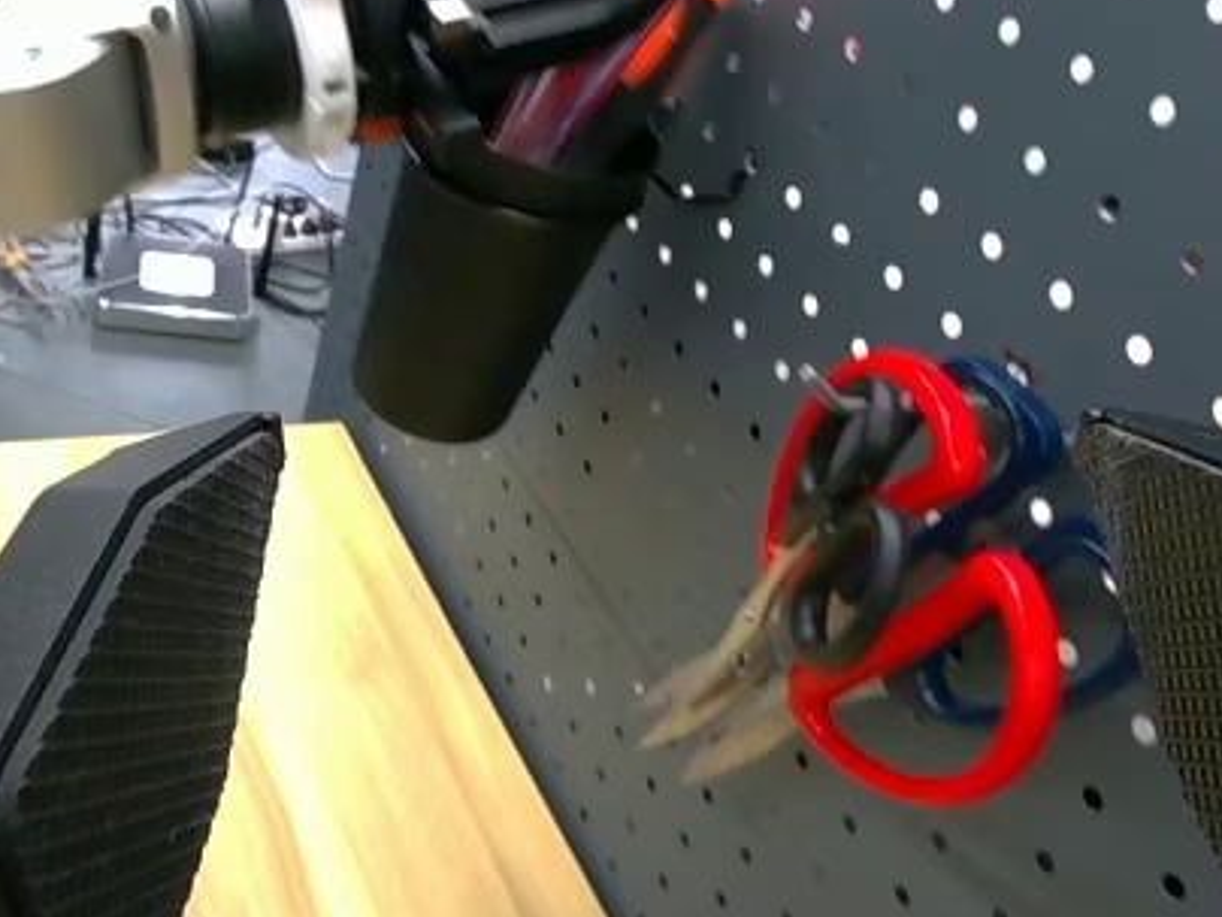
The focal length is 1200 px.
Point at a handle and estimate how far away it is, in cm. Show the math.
Pixel: (993, 582)
Endpoints: (898, 619), (1002, 787)
Size in pixels = √((1002 - 898)² + (787 - 619)²) = 198 px
Actual size ≈ 3.8 cm
Depth = focal length · actual size / size in pixels = 1200 · 3.8 / 198 = 23.0 cm
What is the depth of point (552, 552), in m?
0.48
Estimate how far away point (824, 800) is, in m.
0.34
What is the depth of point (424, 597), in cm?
56.5
